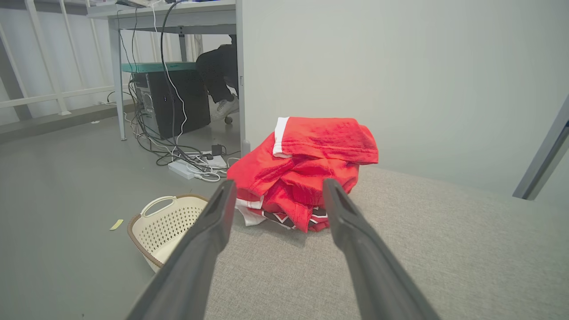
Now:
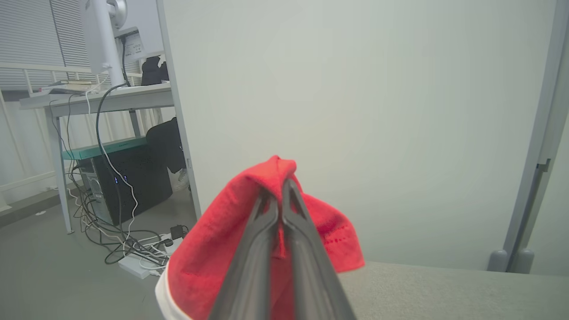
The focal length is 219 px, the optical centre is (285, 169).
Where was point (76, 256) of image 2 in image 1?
[131, 158]
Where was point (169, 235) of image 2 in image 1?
[209, 152]
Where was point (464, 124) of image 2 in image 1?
[508, 71]
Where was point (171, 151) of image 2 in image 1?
[216, 79]
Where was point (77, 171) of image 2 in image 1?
[132, 86]
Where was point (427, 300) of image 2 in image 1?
[434, 190]
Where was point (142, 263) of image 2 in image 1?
[189, 167]
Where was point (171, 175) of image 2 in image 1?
[212, 104]
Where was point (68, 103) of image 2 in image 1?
[134, 14]
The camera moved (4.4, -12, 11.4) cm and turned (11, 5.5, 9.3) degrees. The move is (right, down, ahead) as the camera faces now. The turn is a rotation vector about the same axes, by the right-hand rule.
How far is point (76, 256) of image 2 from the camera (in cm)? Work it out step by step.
Match in image 1: (131, 158)
Lens distortion: too large to triangulate
Depth ≈ 109.8 cm
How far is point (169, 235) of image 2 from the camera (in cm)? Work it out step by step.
Match in image 1: (209, 152)
Lens distortion: small
Without the rotation = (209, 152) rotated by (-11, -5.5, -9.3) degrees = (185, 209)
Parallax in y = 209 − 235 = -26 px
Pixels from centre = 209 − 169 = 40 px
Depth = (focal length × move down − pixels from centre × move ahead) / parallax = (219 × (-12) − 40 × 11.4) / (-26) = (-2628 − 456) / (-26) = -3084 / (-26) = 118.6 cm
